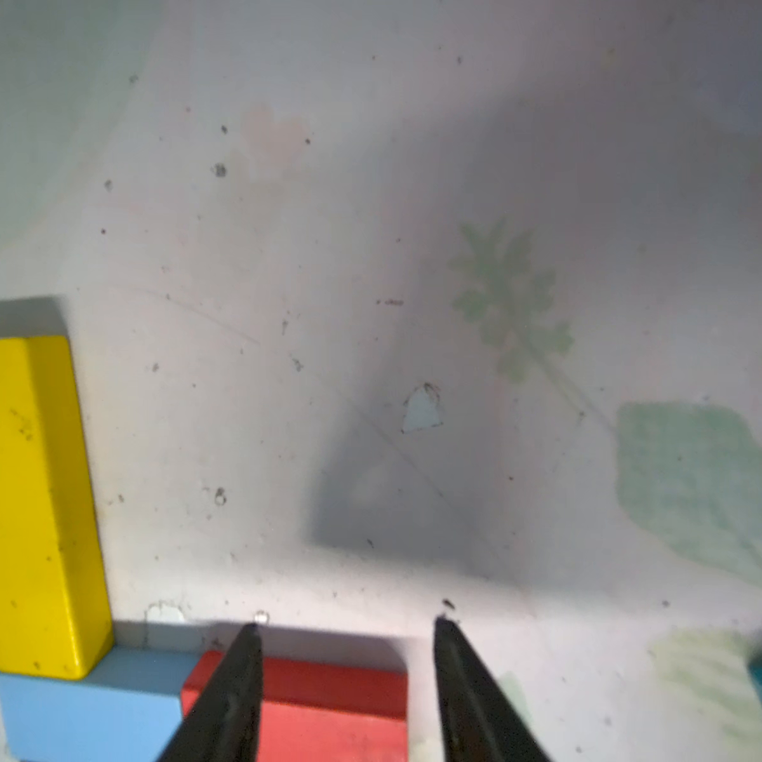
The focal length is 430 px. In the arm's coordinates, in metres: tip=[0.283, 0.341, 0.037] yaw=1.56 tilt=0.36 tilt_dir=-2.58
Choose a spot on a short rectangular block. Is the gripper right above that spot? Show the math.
Short rectangular block: at (113, 715)
Going straight down, the gripper lands at: (352, 578)
Offset right in the picture ≈ -0.065 m
Offset up in the picture ≈ -0.038 m
Picture right, in the arm's axes = (cos(yaw), sin(yaw)) = (cos(1.56), sin(1.56)) = (0.011, 1.000)
Picture up, in the arm's axes = (-sin(yaw), cos(yaw)) = (-1.000, 0.011)
Move = offset right * picture right + offset up * picture up = -0.065 * (0.011, 1.000) + (-0.038) * (-1.000, 0.011) = (0.037, -0.065) m
Goal = tip + move = (0.283, 0.341) + (0.037, -0.065) = (0.320, 0.276) m
Distance to move = sqrt(0.037^2 + (-0.065)^2) = 0.075 m
Lined up (within 0.02 m)? 0.075 >= 0.02, so no
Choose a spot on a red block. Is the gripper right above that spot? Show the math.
Red block: at (333, 712)
Going straight down, the gripper lands at: (352, 578)
Offset right in the picture ≈ -0.002 m
Offset up in the picture ≈ -0.025 m
Picture right, in the arm's axes = (cos(yaw), sin(yaw)) = (cos(1.56), sin(1.56)) = (0.011, 1.000)
Picture up, in the arm's axes = (-sin(yaw), cos(yaw)) = (-1.000, 0.011)
Move = offset right * picture right + offset up * picture up = -0.002 * (0.011, 1.000) + (-0.025) * (-1.000, 0.011) = (0.025, -0.002) m
Goal = tip + move = (0.283, 0.341) + (0.025, -0.002) = (0.308, 0.339) m
Distance to move = sqrt(0.025^2 + (-0.002)^2) = 0.025 m
Lined up (within 0.02 m)? 0.025 >= 0.02, so no
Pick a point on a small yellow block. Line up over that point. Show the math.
Small yellow block: at (7, 385)
Going straight down, the gripper lands at: (352, 578)
Offset right in the picture ≈ -0.087 m
Offset up in the picture ≈ 0.049 m
Picture right, in the arm's axes = (cos(yaw), sin(yaw)) = (cos(1.56), sin(1.56)) = (0.011, 1.000)
Picture up, in the arm's axes = (-sin(yaw), cos(yaw)) = (-1.000, 0.011)
Move = offset right * picture right + offset up * picture up = -0.087 * (0.011, 1.000) + 0.049 * (-1.000, 0.011) = (-0.050, -0.086) m
Goal = tip + move = (0.283, 0.341) + (-0.050, -0.086) = (0.233, 0.255) m
Distance to move = sqrt((-0.050)^2 + (-0.086)^2) = 0.099 m
Lined up already (within 0.02 m)? 0.099 >= 0.02, so no
